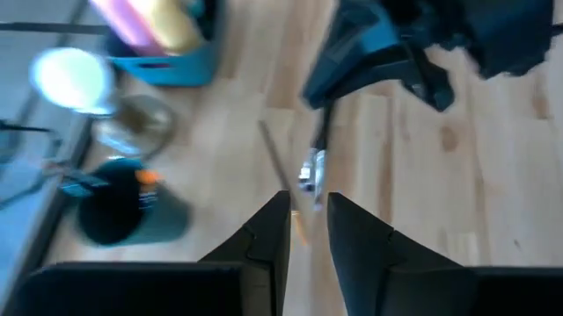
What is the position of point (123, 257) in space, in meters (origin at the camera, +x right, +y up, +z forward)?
(-0.191, -0.117, 0.338)

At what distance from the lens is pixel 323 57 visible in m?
0.207

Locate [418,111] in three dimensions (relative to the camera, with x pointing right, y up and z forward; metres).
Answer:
(0.172, 0.063, 0.361)

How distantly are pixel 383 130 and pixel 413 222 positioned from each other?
11.6cm

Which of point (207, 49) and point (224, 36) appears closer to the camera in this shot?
point (207, 49)

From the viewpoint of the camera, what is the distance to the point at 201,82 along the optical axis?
403 millimetres

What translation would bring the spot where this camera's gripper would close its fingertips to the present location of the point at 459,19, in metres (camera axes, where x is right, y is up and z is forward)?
(0.093, 0.101, 0.054)

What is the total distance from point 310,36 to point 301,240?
0.296m

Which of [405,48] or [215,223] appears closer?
[405,48]

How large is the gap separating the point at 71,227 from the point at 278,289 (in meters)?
0.398

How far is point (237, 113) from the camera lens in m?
0.391

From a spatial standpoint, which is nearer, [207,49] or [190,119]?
[207,49]

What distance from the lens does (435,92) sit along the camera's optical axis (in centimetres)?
22.5

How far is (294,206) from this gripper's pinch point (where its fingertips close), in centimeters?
22.9

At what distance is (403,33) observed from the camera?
18.1cm

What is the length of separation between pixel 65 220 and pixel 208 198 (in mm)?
192

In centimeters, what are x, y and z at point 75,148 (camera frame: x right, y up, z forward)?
(-28.3, 1.6, 38.4)

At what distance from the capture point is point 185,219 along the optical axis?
0.328m

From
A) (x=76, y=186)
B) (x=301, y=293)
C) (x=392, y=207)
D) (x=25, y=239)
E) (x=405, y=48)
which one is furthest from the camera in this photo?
(x=25, y=239)

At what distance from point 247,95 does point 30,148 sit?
5.395 ft

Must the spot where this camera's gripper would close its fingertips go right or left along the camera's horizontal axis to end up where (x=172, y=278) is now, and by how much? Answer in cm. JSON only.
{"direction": "left", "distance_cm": 2.3}

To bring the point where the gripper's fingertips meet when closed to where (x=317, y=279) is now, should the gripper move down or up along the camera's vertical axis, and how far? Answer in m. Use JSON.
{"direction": "down", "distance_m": 0.109}

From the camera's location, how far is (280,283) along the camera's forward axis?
76mm

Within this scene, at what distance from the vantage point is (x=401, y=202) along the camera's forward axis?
323 mm

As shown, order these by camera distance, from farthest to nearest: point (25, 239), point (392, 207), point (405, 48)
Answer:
point (25, 239) → point (392, 207) → point (405, 48)

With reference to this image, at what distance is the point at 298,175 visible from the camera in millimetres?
349

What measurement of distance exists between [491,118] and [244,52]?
34.3cm
